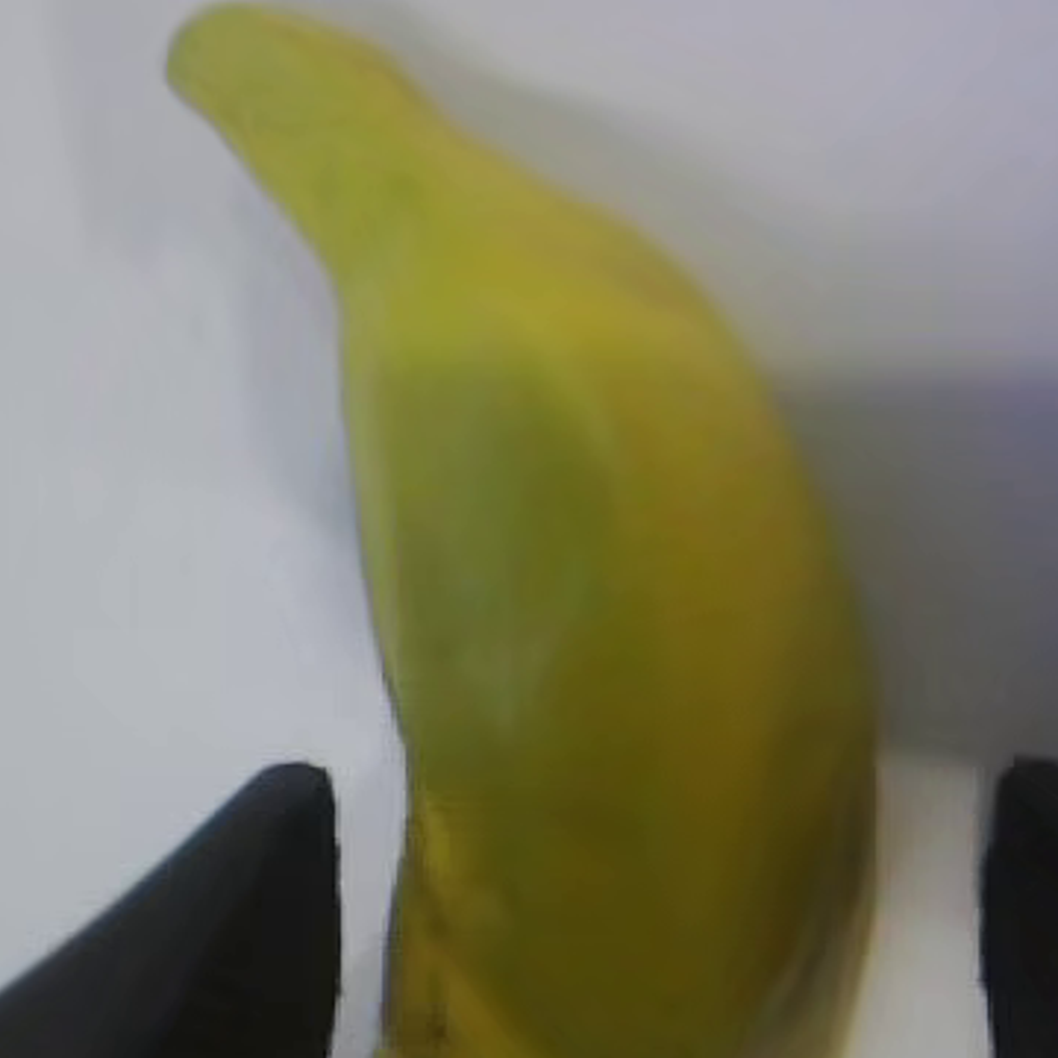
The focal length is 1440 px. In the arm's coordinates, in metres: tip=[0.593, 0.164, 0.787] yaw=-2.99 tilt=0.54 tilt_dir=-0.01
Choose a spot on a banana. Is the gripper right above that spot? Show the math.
Banana: at (580, 709)
Where the gripper would land: (667, 863)
Offset right in the picture ≈ 0.003 m
Offset up in the picture ≈ 0.023 m
Picture right, in the arm's axes = (cos(yaw), sin(yaw)) = (cos(-2.99), sin(-2.99)) = (-0.989, -0.151)
Picture up, in the arm's axes = (-sin(yaw), cos(yaw)) = (0.151, -0.989)
Move = offset right × picture right + offset up × picture up = 0.003 × (-0.989, -0.151) + 0.023 × (0.151, -0.989) = (0.001, -0.023) m
Target = tip + move = (0.593, 0.164) + (0.001, -0.023) = (0.594, 0.141) m
Distance to move = √(0.001² + (-0.023)²) = 0.023 m
Lined up (within 0.02 m)? 0.023 ≥ 0.02, so no
